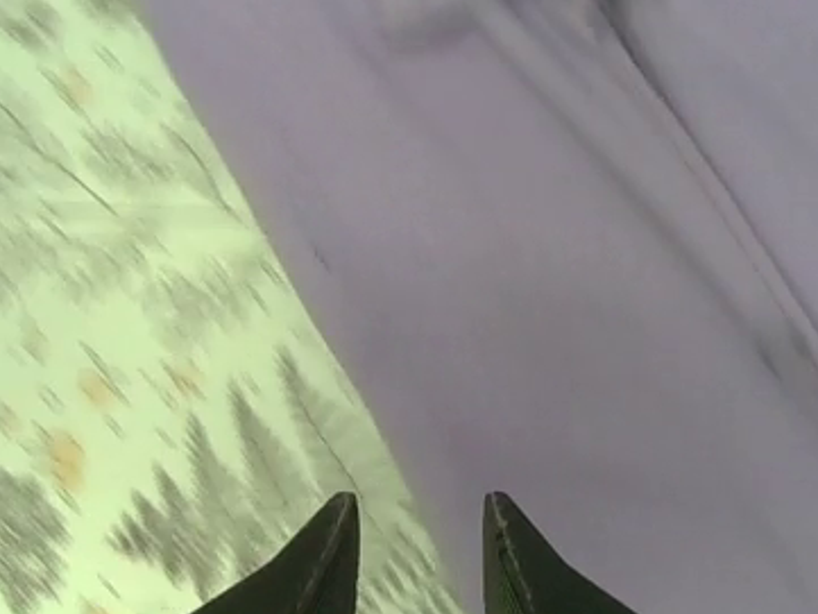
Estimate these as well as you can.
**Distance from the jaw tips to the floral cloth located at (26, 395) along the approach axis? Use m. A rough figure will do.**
0.11 m or so.

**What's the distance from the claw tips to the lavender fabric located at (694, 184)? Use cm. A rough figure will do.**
Close to 14 cm.

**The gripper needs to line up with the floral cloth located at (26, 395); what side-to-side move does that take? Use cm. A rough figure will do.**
I'd say 13 cm to the left.

